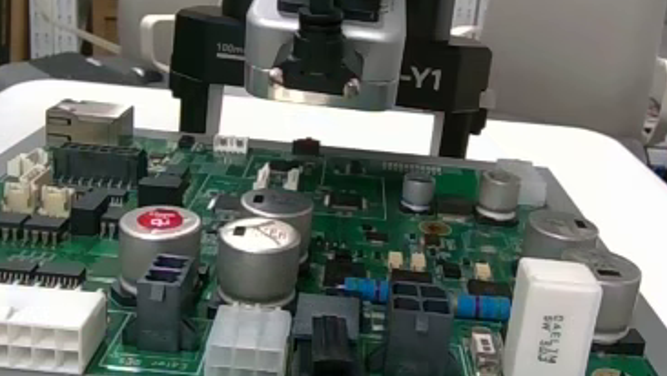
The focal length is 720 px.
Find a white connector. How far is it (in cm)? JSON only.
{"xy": [248, 347], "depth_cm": 13.2}
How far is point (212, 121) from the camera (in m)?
0.29
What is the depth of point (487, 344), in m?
0.15
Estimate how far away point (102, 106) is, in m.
0.26
